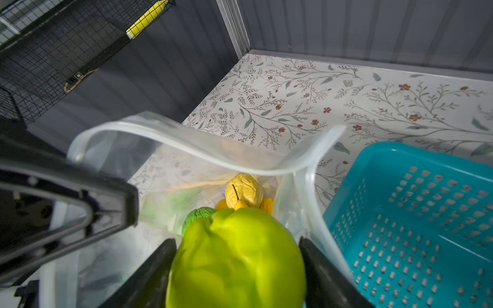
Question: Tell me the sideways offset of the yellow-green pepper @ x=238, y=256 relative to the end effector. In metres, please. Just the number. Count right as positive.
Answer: 0.001

